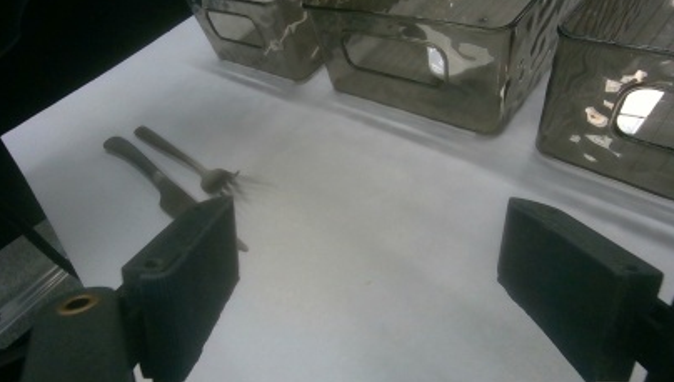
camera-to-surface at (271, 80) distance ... 35cm
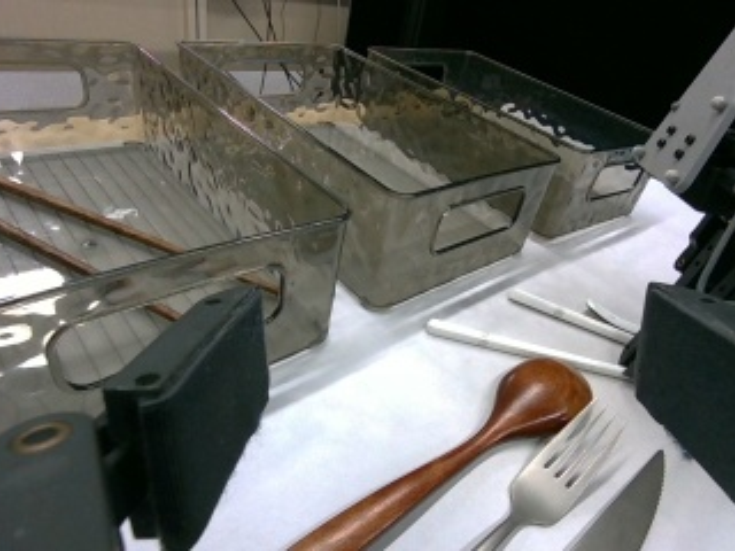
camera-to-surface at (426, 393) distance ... 24cm
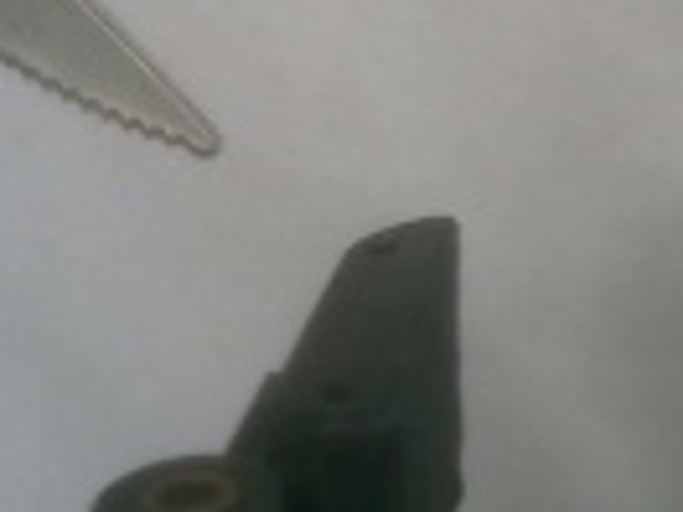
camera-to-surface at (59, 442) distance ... 15cm
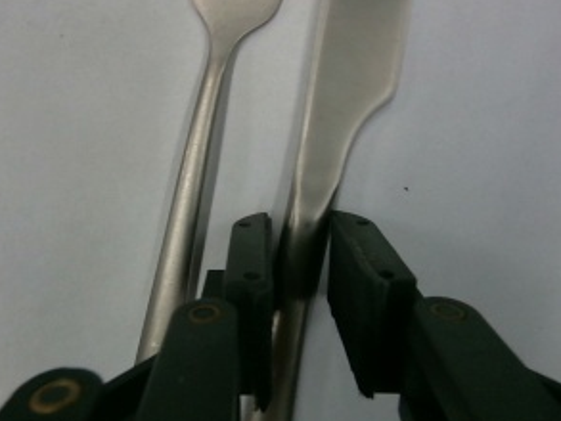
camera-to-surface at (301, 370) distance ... 11cm
